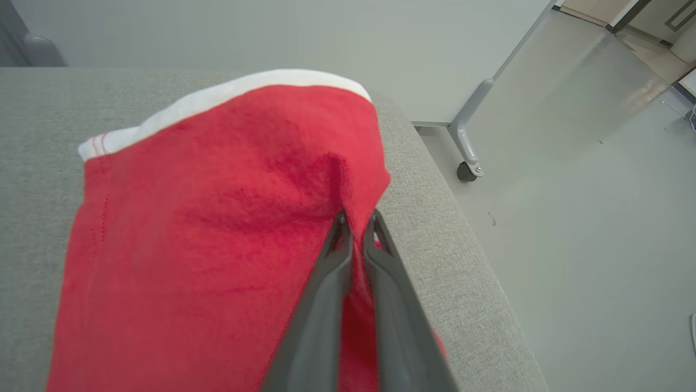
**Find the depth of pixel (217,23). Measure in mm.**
approximately 473 millimeters

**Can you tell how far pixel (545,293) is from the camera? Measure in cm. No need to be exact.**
approximately 67 centimeters

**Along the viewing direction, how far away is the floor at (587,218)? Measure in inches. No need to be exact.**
approximately 33 inches

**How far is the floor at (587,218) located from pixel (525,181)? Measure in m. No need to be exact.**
approximately 0.21 meters

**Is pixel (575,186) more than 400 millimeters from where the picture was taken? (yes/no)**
yes

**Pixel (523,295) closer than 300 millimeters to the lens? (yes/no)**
no

